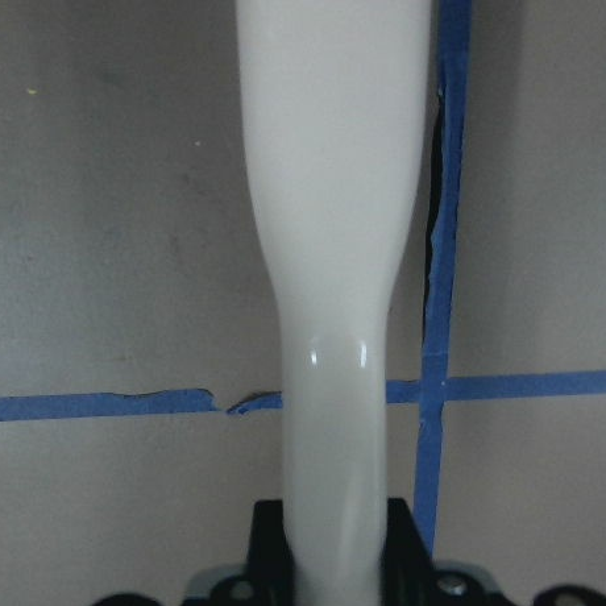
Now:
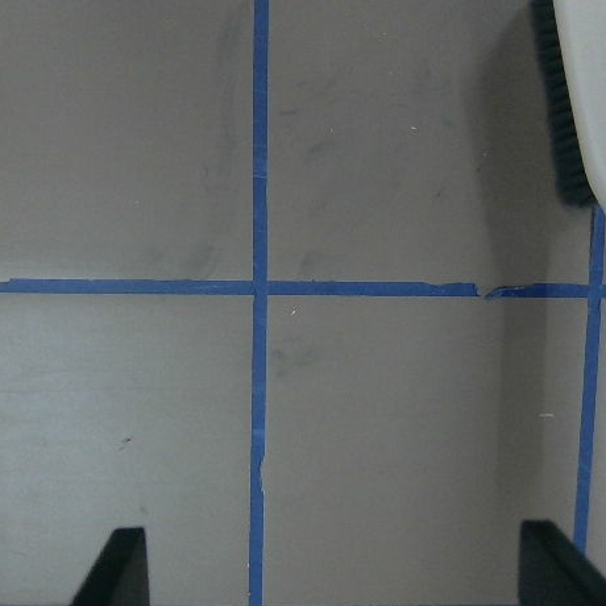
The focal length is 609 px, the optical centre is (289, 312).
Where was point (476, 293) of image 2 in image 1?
[209, 405]
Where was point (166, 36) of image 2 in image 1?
out of view
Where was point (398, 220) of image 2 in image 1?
[35, 287]
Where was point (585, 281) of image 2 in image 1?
[411, 375]
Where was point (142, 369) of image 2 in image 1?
out of view
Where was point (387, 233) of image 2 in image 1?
[19, 312]
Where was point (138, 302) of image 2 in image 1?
out of view
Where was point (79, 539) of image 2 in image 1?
out of view
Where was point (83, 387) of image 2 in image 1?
out of view
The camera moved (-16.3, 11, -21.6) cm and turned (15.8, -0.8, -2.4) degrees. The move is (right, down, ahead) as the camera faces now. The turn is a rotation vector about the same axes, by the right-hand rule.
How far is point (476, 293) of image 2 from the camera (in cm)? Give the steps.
Same point in image 1: (209, 405)
Lens distortion: small
Without the rotation = (209, 405) rotated by (-15.8, 0.8, 2.4) degrees = (203, 585)
Parallax in y = 585 - 293 = 292 px
Pixels from centre = 585 - 312 = 273 px
Depth = (focal length × move down - pixels from centre × move ahead) / parallax = (609 × 11 - 273 × (-21.6)) / 292 = (6699 - (-5896.8)) / 292 = 12595.8 / 292 = 43.1 cm
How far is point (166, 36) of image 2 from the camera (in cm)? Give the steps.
Same point in image 1: out of view, so can't triangulate
Depth by eye ≈ 41.1 cm
